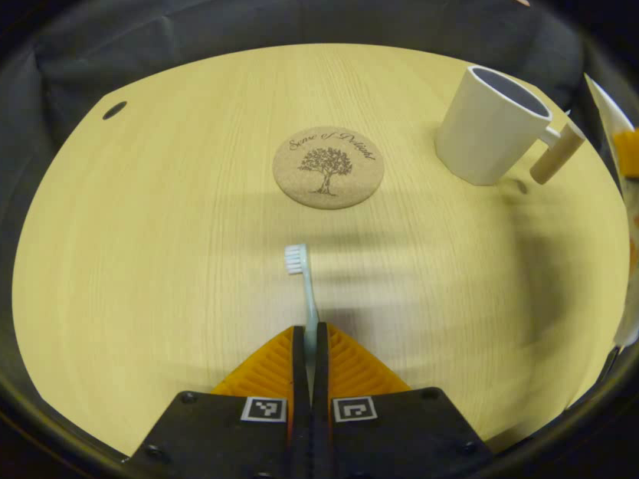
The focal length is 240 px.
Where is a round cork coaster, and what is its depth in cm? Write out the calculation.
Position in the image: (327, 185)
Edges: (273, 167), (383, 167)
Apparent size = 383 − 273 = 110 px
Physical size ≈ 8.8 cm
Depth = focal length × physical size ÷ apparent size = 240 × 8.8 ÷ 110 = 19.2 cm
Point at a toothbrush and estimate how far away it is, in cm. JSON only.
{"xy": [296, 253], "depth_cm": 15.9}
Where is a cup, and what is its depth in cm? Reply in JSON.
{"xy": [497, 116], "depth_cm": 11.2}
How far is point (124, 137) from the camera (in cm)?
22.9
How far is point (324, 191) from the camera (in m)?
0.175
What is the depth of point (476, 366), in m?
0.123
